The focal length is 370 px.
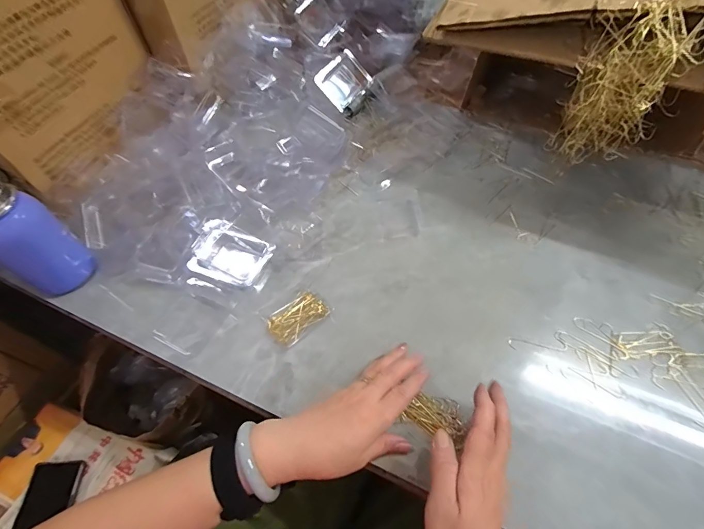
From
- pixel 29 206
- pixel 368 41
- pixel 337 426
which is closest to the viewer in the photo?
pixel 337 426

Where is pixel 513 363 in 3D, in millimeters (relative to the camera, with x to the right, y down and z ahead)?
(180, 110, 412)

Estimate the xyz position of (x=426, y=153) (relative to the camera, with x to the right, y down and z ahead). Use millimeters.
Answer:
(124, -185, 618)

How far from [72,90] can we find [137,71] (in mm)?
104

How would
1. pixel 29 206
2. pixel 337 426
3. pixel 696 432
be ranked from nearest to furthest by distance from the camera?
1. pixel 337 426
2. pixel 696 432
3. pixel 29 206

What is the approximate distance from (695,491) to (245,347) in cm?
46.3

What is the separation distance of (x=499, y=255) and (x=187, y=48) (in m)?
0.592

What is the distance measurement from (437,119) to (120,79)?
1.718 ft

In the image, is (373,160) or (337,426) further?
(373,160)

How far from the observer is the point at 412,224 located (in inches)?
20.87

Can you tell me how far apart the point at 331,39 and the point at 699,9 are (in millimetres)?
526

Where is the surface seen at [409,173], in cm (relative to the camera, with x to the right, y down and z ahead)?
(9.2, -14.5, 59.0)

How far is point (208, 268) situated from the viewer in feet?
1.604

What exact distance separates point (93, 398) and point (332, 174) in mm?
600

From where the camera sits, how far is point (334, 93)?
0.679 metres

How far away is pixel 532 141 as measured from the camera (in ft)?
2.068

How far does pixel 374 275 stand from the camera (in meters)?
0.484

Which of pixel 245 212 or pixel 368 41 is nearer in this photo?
pixel 245 212

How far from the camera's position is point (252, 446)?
31.9cm

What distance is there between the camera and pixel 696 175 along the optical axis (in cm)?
57.8

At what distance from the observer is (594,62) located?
15.75 inches

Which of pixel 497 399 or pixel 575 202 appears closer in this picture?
pixel 497 399

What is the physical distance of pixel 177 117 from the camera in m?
0.606
